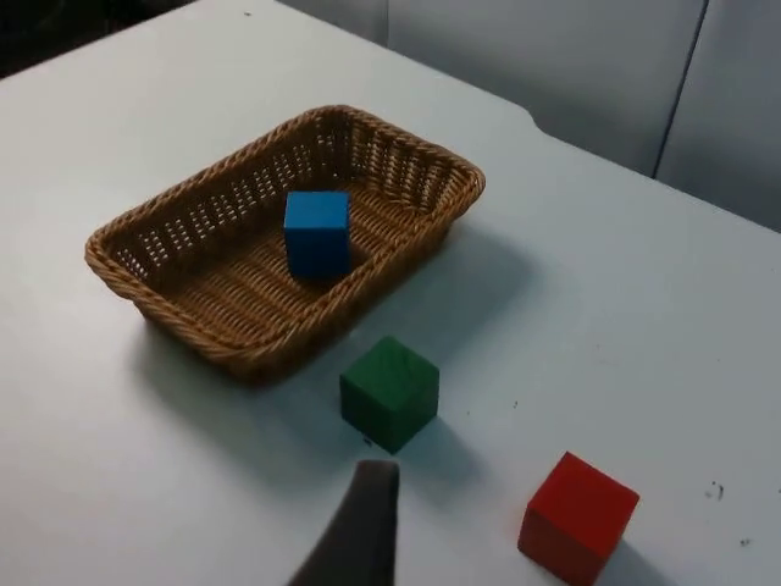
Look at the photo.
Held at the same distance in front of a wrist camera, which would block more of the view, the basket at <197, 255> or the green cube at <388, 387>?
Answer: the basket
Which is more likely to get stuck when fed through a small hole, the basket at <197, 255> or the green cube at <388, 387>?
Answer: the basket
If one person said the red cube at <579, 513> is left of the green cube at <388, 387> and another said the green cube at <388, 387> is left of the red cube at <579, 513>, which claim would be wrong, the first claim or the second claim?
Answer: the first claim
Suppose this picture is shown in a mirrored, selfie-style preview. Does the red cube at <579, 513> appear on the left or right side of the green cube at <388, 387>?
Answer: left
